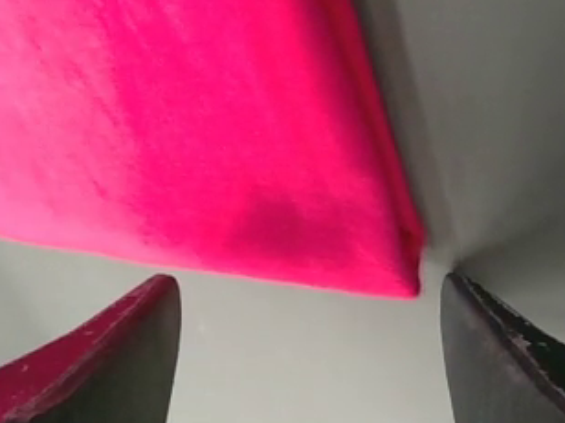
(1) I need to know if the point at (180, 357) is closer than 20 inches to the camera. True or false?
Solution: true
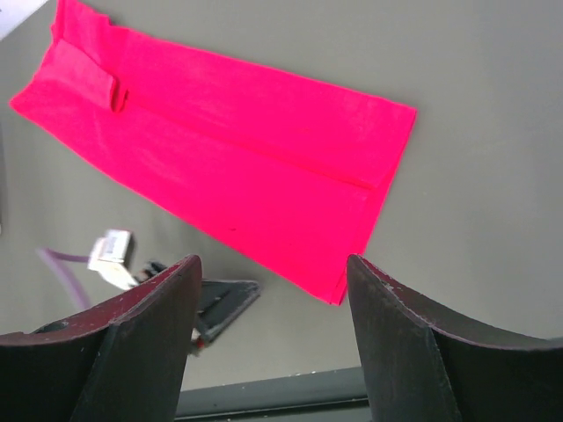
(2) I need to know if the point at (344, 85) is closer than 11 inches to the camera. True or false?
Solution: false
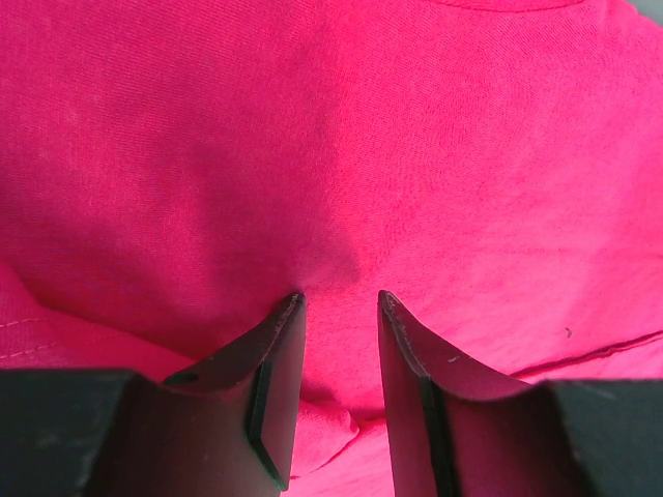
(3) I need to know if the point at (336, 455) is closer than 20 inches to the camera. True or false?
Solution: true
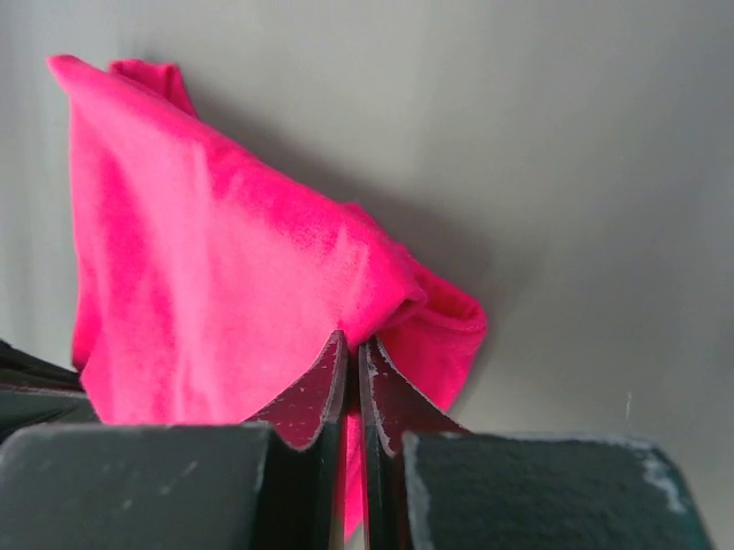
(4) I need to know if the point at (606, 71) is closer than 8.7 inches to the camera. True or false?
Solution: true
